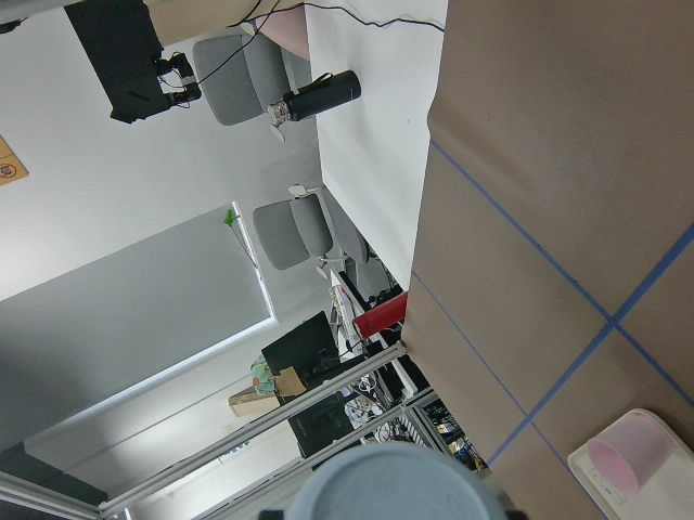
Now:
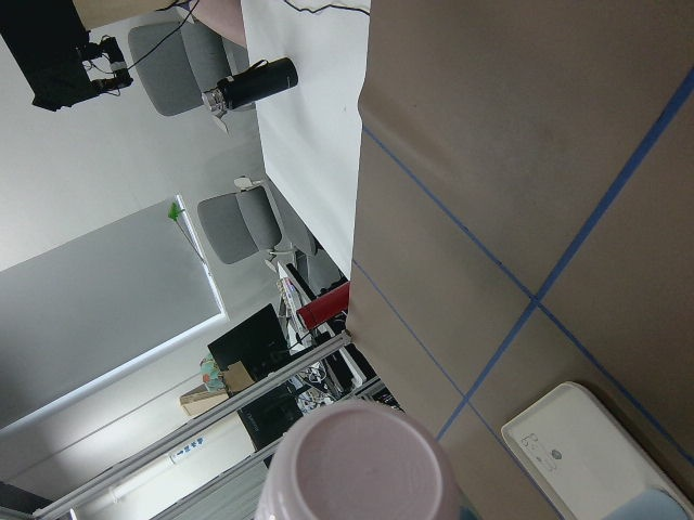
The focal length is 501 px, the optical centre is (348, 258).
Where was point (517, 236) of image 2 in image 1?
[596, 255]
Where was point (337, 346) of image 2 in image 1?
[391, 357]
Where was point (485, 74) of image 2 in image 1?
[568, 90]
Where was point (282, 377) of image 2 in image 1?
[333, 387]
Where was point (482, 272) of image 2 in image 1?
[553, 290]
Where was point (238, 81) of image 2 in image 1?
[302, 94]
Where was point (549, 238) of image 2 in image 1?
[632, 259]
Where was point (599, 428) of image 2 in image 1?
[679, 458]
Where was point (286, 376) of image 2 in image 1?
[338, 386]
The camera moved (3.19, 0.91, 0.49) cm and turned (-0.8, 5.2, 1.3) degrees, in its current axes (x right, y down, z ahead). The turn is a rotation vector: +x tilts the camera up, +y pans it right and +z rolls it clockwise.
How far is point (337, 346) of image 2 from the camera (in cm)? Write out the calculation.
Same point in image 1: (391, 357)
Lens distortion: small
Without the rotation = (391, 357) rotated by (0.8, -5.2, -1.3) degrees = (348, 349)
Disparity in x = 348 - 337 = 11 px
Pixels from centre = 348 - 348 = 0 px
Depth = (focal length × move right - pixels from centre × move ahead) / disparity = (501 × 3.19 - 0 × 0.49) / 11 = (1598.19 - 0) / 11 = 1598.19 / 11 = 145.3 cm
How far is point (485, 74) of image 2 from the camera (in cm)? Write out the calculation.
Same point in image 1: (568, 90)
Lens distortion: small
Without the rotation = (568, 90) rotated by (0.8, -5.2, -1.3) degrees = (513, 84)
Disparity in x = 513 - 485 = 28 px
Pixels from centre = 513 - 348 = 165 px
Depth = (focal length × move right - pixels from centre × move ahead) / disparity = (501 × 3.19 - 165 × 0.49) / 28 = (1598.19 - 80.85) / 28 = 1517.34 / 28 = 54.2 cm
